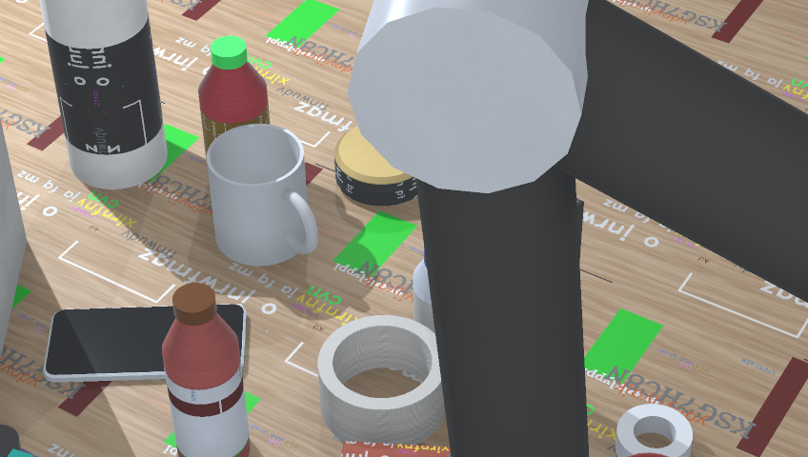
Compute the depth of the mug seen at (263, 208) in camera coordinates. In metres, please.
Answer:
From the look of it, the mug seen at (263, 208) is 1.5 m from the camera.
Pixel (203, 303) nearer to the lens than pixel (696, 22)?
Answer:
Yes.
Q: distance between the phone seen at (118, 342) and pixel (155, 22)? In metres, please.
Answer:
As the crow flies, the phone seen at (118, 342) to pixel (155, 22) is 0.4 m.
Tell me how far into the scene the bottle seen at (204, 378) sits, measured from the camera. In metres, please.
Answer:
Measured from the camera, the bottle seen at (204, 378) is 1.3 m away.
Kindly provide the distance between the bottle seen at (204, 378) and the mug seen at (263, 208). In metres, please.
Answer:
The bottle seen at (204, 378) and the mug seen at (263, 208) are 0.2 m apart.
The phone seen at (118, 342) is how far from the camera? In metres, please.
Answer:
The range from the camera to the phone seen at (118, 342) is 1.4 m.
What's the camera's distance to pixel (155, 22)? In metres, please.
Answer:
The camera's distance to pixel (155, 22) comes out to 1.8 m.
